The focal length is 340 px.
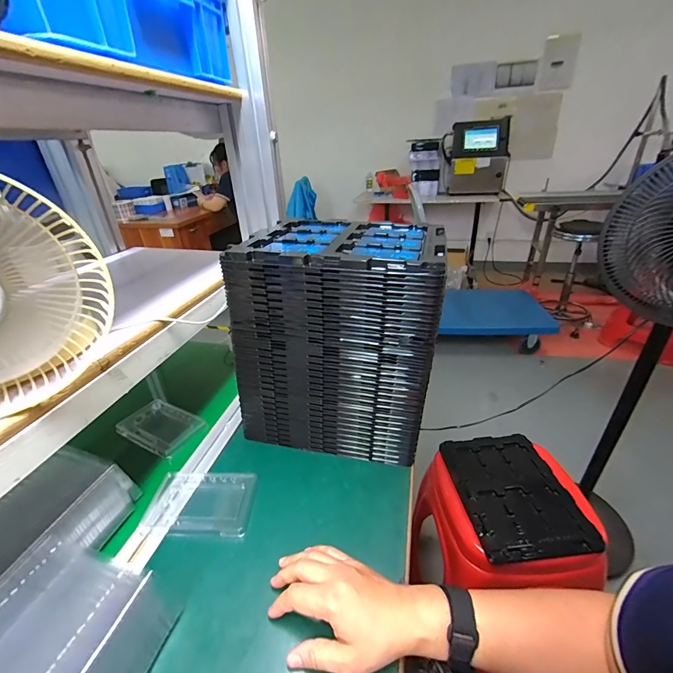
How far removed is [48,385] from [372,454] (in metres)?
0.401

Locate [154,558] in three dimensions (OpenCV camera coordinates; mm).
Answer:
(-212, 258, 395)

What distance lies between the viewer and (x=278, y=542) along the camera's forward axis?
0.415 metres

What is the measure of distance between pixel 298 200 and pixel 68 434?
233.3cm

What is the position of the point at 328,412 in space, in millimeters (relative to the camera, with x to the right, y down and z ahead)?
(-11, 111, 496)

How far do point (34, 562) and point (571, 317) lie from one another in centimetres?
258.6

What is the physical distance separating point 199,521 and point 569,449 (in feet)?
6.540

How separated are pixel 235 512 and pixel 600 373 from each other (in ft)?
5.845

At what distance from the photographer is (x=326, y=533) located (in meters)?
0.423

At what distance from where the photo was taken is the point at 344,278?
396mm

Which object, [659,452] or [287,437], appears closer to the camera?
[287,437]

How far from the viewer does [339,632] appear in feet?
1.006

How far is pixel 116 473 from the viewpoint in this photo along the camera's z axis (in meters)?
0.435

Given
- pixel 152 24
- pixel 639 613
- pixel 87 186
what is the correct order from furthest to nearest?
pixel 87 186 → pixel 152 24 → pixel 639 613

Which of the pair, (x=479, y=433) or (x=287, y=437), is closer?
(x=287, y=437)

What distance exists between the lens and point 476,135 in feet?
7.775

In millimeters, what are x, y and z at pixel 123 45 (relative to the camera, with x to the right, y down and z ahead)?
(-204, -280, 327)

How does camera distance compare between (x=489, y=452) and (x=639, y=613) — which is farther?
(x=489, y=452)

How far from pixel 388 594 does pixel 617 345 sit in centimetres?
214.9

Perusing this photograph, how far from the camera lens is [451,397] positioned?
5.938 ft

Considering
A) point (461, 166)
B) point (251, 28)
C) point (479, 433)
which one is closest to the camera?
point (251, 28)

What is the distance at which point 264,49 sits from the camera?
0.491 metres

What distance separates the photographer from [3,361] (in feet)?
1.008
